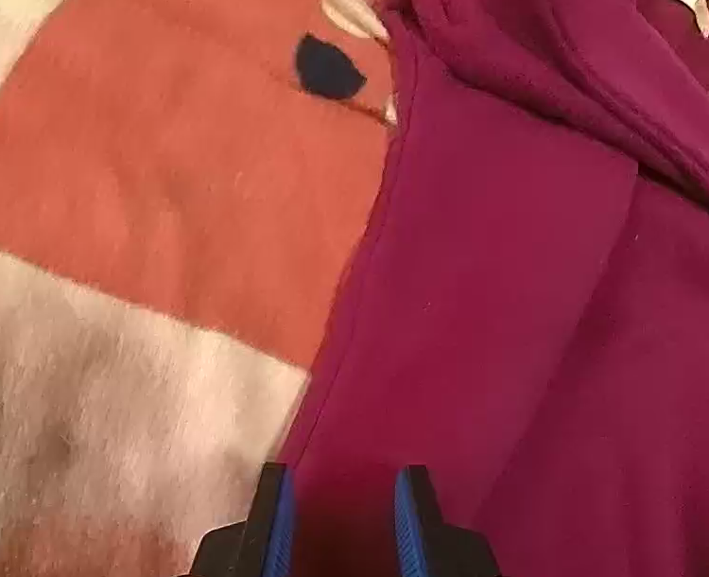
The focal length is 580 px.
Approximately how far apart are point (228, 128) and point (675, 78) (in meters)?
0.223

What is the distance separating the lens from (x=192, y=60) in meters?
0.173

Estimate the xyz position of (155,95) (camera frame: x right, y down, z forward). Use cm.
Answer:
(-6.0, -6.0, 16.3)

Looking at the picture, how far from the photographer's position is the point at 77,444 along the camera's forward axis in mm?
127

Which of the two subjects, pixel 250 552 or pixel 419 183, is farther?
pixel 419 183

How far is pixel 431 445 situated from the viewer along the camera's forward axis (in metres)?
0.165

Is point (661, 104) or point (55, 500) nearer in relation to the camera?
point (55, 500)

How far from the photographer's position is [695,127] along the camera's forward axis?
24.5 centimetres

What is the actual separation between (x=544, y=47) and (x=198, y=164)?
0.153 m

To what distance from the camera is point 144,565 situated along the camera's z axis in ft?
0.413

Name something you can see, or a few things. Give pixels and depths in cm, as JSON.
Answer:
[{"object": "maroon fleece garment", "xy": [588, 315], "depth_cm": 21.4}]

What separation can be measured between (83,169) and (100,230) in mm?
19

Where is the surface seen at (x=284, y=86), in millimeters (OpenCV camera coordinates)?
(-24, -70, 189)

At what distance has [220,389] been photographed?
0.150m

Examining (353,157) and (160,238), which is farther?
(353,157)

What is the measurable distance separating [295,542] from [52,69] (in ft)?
0.505

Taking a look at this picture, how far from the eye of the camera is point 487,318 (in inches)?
7.27

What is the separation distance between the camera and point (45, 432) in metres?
0.123
